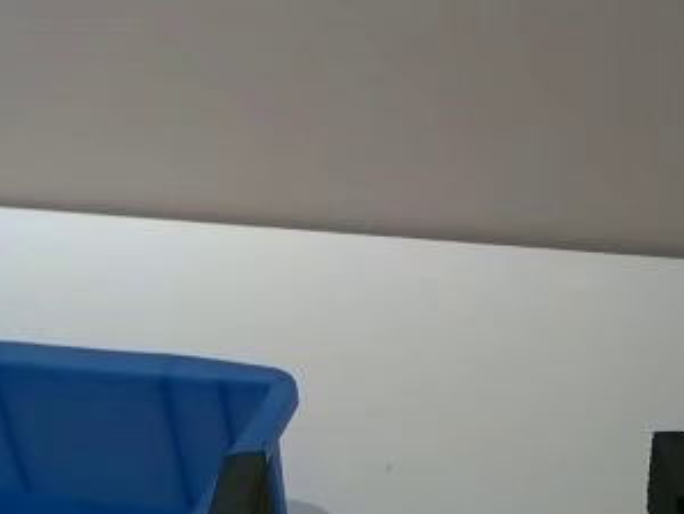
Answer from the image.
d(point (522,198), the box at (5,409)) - 312 millimetres.
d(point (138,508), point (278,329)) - 143 millimetres.
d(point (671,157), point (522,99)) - 92 millimetres.
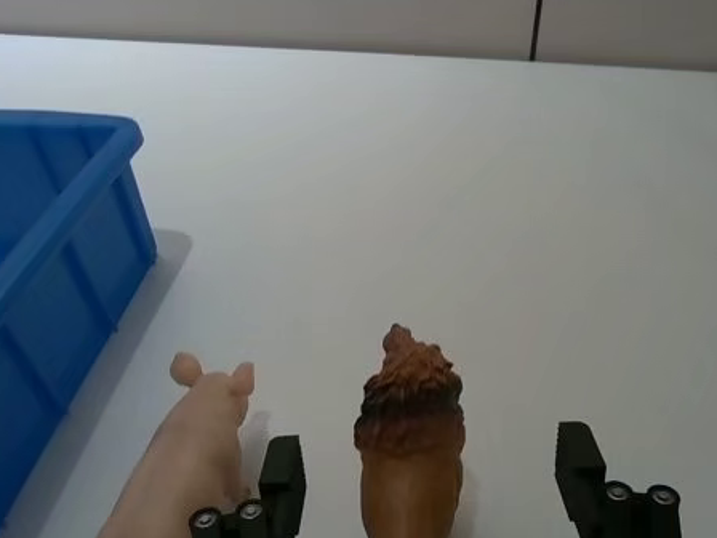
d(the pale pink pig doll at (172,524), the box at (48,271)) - 117 millimetres.
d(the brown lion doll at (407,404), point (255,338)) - 146 millimetres.
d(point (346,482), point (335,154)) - 228 millimetres.
